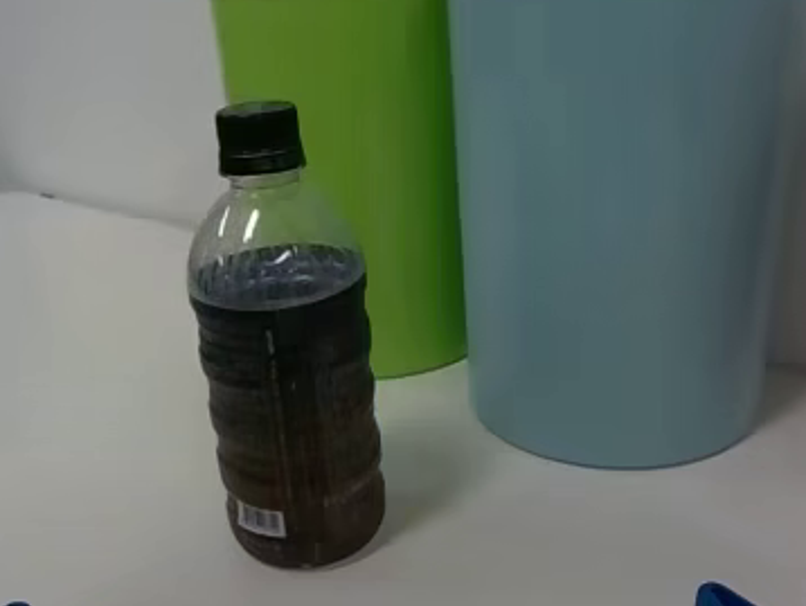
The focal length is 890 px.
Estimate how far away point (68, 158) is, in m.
0.903
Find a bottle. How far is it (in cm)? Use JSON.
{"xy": [289, 341], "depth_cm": 32.0}
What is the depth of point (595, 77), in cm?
33.3
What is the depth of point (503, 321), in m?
0.415
